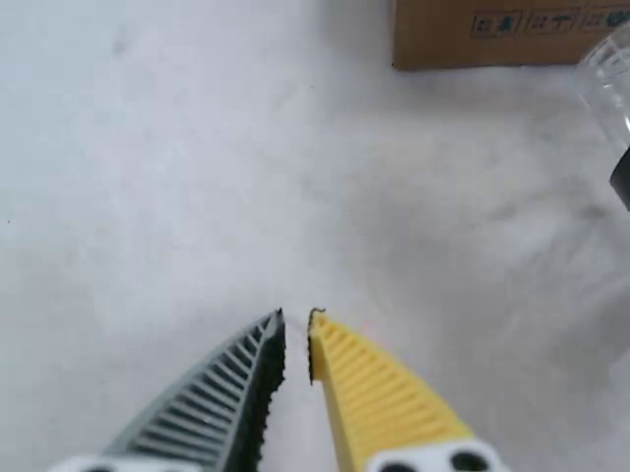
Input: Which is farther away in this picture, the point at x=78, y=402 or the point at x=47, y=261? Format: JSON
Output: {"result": "point at x=47, y=261"}
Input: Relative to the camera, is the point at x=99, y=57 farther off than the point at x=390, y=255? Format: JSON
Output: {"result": true}
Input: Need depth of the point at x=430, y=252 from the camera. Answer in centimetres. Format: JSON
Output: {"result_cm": 17.3}
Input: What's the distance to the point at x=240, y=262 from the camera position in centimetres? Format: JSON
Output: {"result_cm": 18.3}
